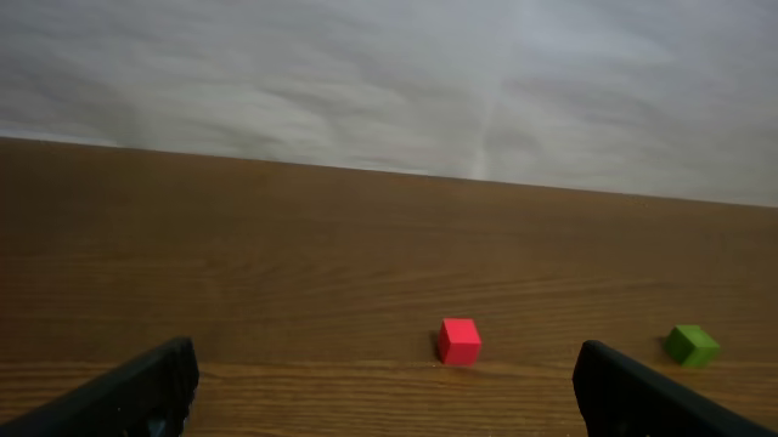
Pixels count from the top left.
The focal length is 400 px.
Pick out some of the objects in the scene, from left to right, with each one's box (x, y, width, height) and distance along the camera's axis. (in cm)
- red cube: [438, 318, 43, 47], 30.8 cm
- green cube: [665, 325, 55, 43], 35.3 cm

